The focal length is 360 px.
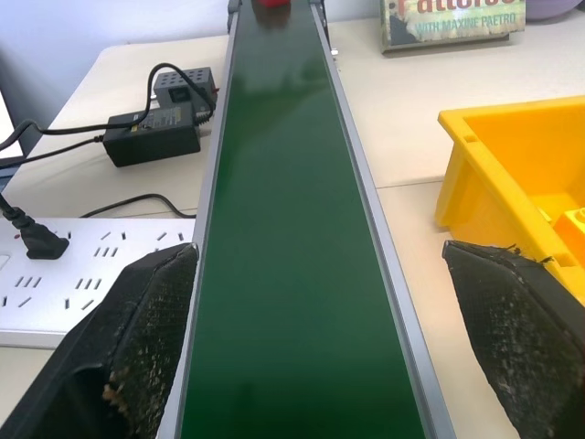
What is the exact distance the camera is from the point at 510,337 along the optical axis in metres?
0.07

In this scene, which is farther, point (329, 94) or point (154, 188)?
point (154, 188)

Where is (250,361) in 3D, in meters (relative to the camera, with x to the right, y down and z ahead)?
(-0.015, 0.052, 0.134)

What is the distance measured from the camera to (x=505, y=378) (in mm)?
74

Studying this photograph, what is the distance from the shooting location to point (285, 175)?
207mm

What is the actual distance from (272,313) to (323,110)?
0.16 metres

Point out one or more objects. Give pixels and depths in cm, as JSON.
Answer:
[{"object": "belt", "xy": [292, 229], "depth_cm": 17.8}, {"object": "power strip", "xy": [55, 275], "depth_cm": 23.0}, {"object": "adapter", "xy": [150, 137], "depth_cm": 34.1}]

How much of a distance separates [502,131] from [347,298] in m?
0.16

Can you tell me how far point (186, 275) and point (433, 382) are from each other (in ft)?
0.30

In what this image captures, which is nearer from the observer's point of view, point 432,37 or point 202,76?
point 202,76

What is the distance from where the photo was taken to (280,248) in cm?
17.0

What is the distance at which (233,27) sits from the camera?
393 mm

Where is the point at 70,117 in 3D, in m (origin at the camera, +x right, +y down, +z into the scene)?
(-0.272, -0.127, 0.439)

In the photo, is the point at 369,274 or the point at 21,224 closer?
the point at 369,274

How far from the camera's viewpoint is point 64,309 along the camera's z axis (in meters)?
0.21

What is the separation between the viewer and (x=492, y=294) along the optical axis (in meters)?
0.08

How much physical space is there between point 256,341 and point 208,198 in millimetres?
90

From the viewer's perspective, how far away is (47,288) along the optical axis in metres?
0.22
